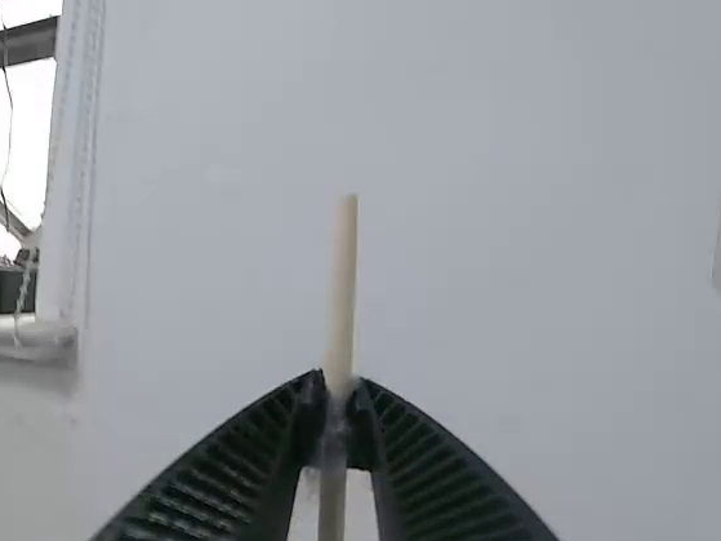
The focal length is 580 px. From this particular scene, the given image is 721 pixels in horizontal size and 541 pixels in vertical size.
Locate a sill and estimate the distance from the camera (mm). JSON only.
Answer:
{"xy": [12, 338], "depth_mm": 543}

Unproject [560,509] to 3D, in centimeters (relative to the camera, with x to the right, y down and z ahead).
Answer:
(12.1, 14.4, 35.0)

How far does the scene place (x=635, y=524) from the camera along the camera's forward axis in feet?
1.089

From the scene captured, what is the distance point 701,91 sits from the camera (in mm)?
315

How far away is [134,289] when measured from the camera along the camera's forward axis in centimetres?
51.3

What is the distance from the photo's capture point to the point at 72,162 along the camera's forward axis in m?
0.545

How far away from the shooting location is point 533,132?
357 mm

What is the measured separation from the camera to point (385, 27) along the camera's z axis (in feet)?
1.327

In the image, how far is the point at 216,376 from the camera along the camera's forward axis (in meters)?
0.471

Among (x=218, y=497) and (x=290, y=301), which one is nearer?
(x=218, y=497)

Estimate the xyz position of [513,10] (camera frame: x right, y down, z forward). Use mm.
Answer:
(96, -163, 363)

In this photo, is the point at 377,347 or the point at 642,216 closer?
the point at 642,216

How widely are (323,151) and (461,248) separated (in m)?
0.127

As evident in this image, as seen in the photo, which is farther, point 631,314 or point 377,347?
point 377,347

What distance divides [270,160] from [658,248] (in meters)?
0.277

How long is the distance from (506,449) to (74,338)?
40.3 cm

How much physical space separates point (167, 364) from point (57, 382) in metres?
0.141

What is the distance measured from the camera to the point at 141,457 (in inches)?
20.05
